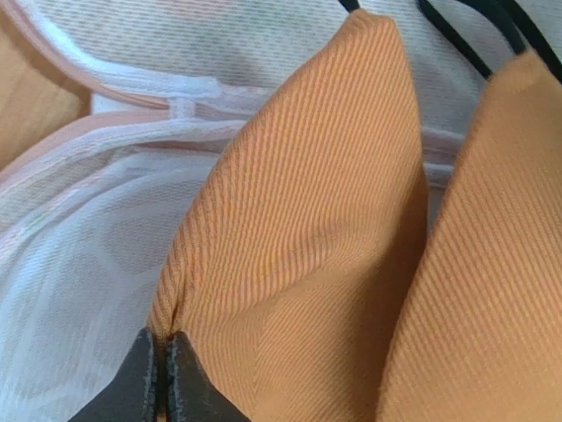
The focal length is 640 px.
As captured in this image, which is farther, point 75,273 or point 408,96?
point 75,273

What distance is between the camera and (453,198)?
0.573 feet

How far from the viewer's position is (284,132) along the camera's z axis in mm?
153

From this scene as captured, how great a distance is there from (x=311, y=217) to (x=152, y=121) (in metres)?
0.061

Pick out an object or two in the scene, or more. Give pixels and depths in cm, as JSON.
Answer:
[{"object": "bag", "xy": [31, 290], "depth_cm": 18.9}]

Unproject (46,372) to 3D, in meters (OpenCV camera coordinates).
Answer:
(-0.075, 0.052, 0.194)

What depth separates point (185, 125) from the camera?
19.4 centimetres

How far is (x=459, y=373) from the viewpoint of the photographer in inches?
7.20

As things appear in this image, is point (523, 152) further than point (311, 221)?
Yes

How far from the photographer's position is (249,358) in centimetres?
16.3

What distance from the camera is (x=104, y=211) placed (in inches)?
7.61

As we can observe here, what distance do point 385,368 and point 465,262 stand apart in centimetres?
3.5

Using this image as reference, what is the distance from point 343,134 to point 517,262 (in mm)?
59

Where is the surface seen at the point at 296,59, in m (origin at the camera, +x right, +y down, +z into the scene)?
(0.004, -0.050, 0.222)

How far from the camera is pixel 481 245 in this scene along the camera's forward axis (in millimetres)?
176

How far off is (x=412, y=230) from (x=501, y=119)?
3.7 cm

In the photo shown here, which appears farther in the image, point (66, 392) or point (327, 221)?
point (66, 392)

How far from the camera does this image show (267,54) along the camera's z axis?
21.8 centimetres
